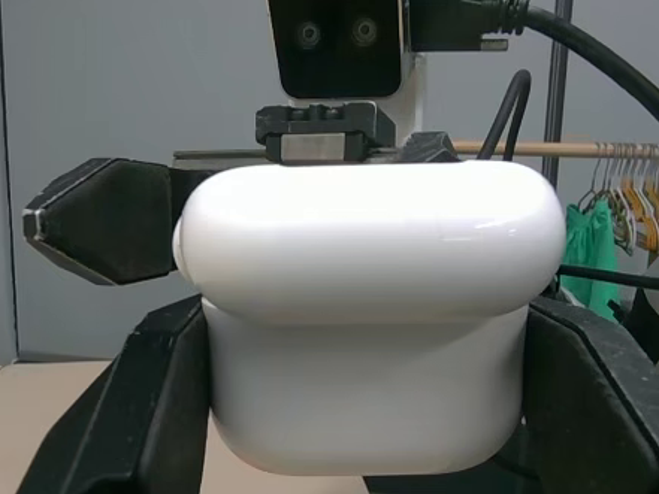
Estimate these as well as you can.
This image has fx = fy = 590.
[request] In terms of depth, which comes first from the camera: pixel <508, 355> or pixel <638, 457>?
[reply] pixel <638, 457>
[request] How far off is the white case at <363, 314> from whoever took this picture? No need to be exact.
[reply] ~79 mm
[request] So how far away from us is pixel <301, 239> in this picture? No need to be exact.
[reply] ~75 mm
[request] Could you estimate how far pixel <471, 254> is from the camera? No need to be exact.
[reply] ~74 mm
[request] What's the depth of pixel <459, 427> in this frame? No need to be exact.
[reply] ~88 mm
